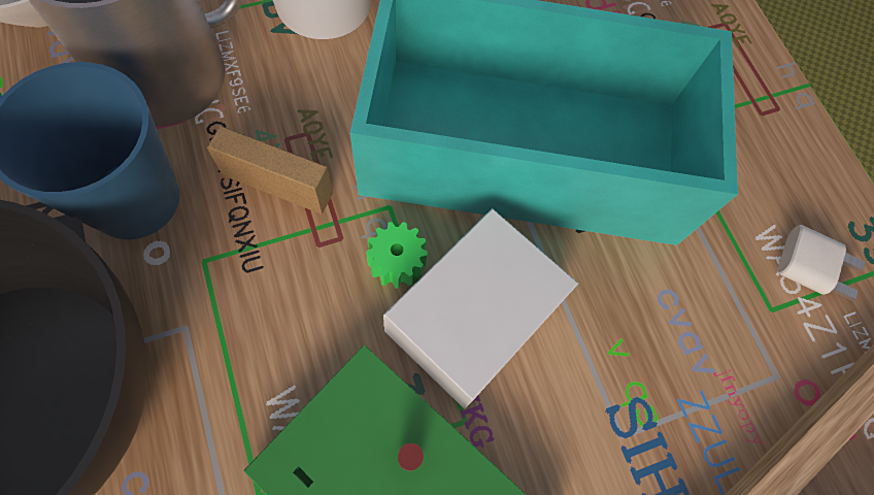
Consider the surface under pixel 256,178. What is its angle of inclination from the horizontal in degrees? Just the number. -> 90
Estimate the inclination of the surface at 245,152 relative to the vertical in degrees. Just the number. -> 90
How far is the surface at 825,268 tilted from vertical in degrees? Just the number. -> 89
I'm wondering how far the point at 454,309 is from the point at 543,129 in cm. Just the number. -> 15.6
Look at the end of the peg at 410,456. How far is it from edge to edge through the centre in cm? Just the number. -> 1.3
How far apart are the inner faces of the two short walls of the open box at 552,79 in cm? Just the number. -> 19.7
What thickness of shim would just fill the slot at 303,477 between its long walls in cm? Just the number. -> 0.4
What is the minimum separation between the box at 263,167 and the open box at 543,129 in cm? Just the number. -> 1.6
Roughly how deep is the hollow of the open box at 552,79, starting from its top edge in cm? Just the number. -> 7.0
